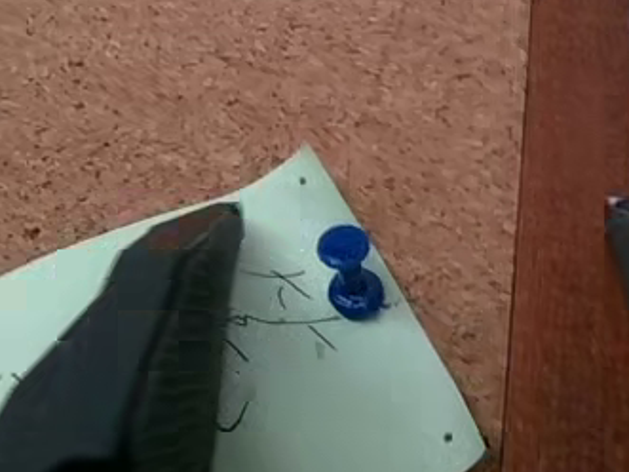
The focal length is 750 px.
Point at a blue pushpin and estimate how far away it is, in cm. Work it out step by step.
Location: (354, 292)
Edge pixels: (338, 225), (363, 319)
Apparent span = sqrt((363 - 338)^2 + (319 - 225)^2) = 97 px
Physical span ≈ 1.3 cm
Depth = focal length * physical span / apparent span = 750 * 1.3 / 97 = 10.1 cm
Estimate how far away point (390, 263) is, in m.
0.107
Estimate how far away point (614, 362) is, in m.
0.097
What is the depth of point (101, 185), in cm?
11.5
